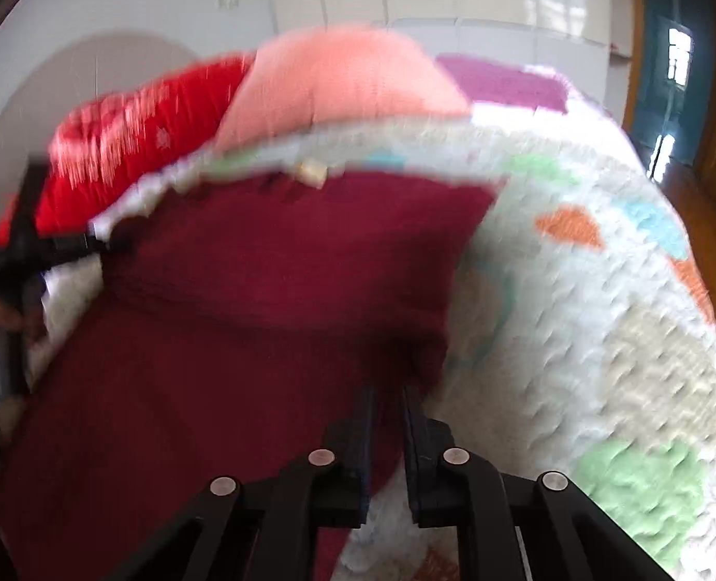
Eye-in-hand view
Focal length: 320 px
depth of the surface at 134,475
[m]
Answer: approximately 0.121m
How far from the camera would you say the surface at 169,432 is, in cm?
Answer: approximately 13.9cm
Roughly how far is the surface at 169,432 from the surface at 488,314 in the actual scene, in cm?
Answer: approximately 19.0cm
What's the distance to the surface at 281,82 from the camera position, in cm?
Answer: approximately 39.9cm
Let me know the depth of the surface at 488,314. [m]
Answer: approximately 0.169m
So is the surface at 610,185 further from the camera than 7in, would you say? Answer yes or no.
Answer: yes
